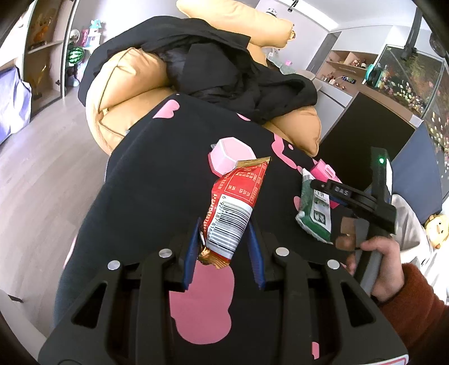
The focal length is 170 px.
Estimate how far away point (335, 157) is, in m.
0.695
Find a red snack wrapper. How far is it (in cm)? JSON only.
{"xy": [233, 208], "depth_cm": 10.2}
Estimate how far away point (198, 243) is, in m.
0.096
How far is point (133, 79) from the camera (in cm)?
31.4
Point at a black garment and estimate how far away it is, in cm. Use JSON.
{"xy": [224, 62], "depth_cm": 40.1}
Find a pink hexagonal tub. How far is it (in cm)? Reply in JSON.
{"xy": [230, 154], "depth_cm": 22.6}
